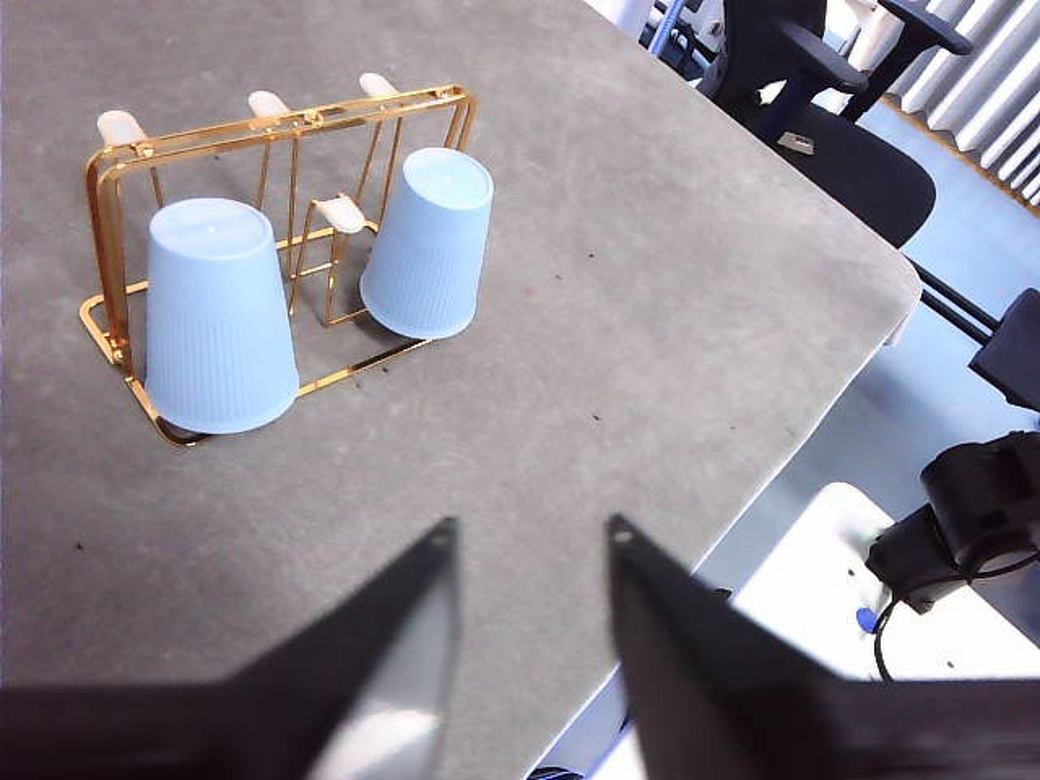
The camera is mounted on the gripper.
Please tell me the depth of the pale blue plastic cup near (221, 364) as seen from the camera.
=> ~389 mm.
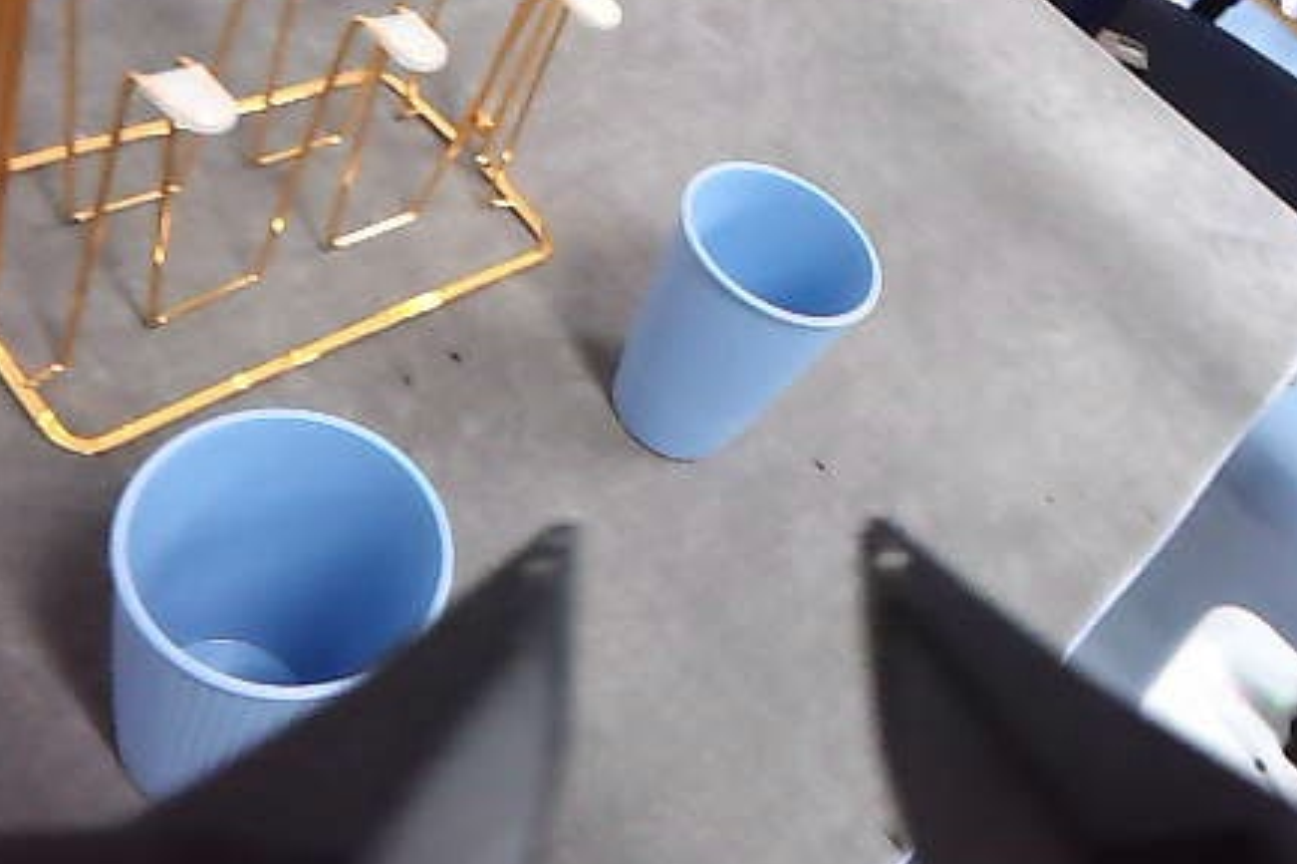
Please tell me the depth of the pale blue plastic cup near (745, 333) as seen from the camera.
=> ~493 mm.
